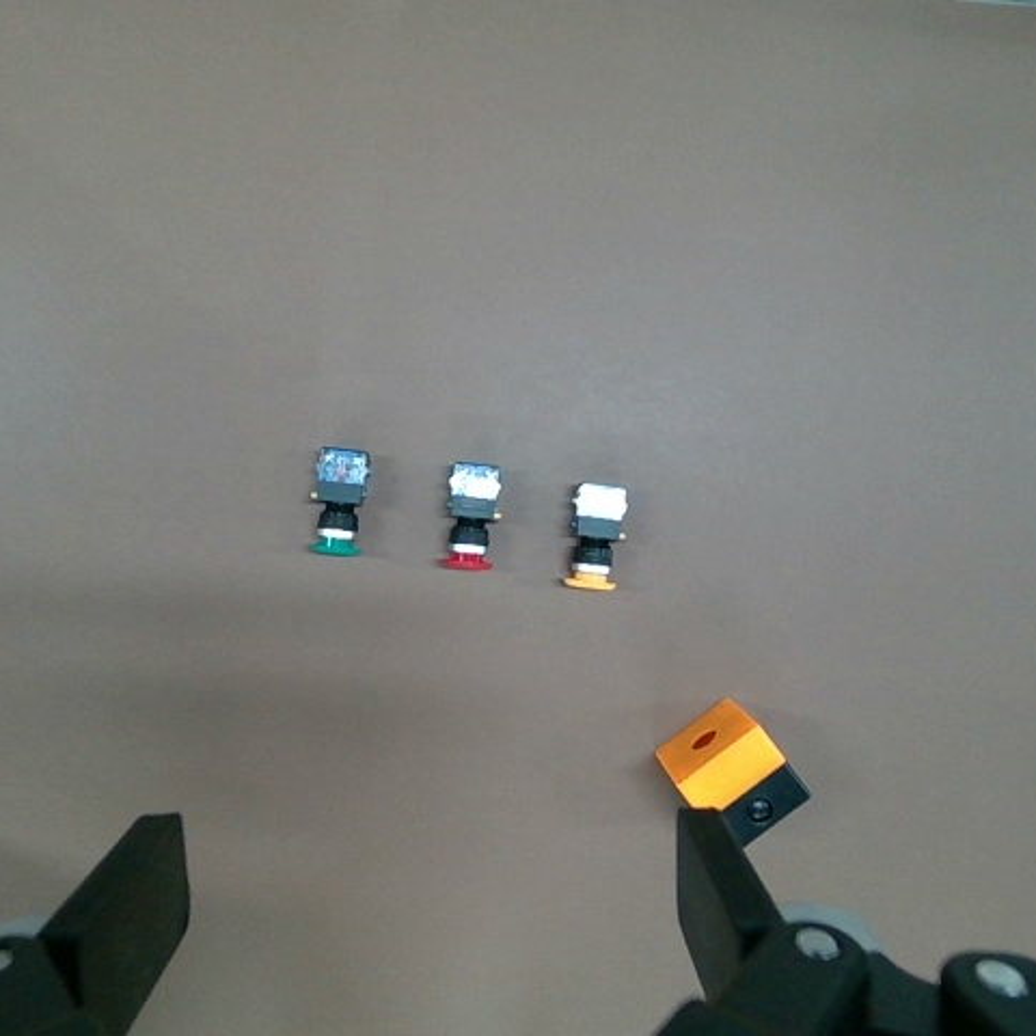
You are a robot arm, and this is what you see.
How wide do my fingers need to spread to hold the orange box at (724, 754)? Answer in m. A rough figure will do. 0.07
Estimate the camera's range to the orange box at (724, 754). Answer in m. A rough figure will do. 0.57
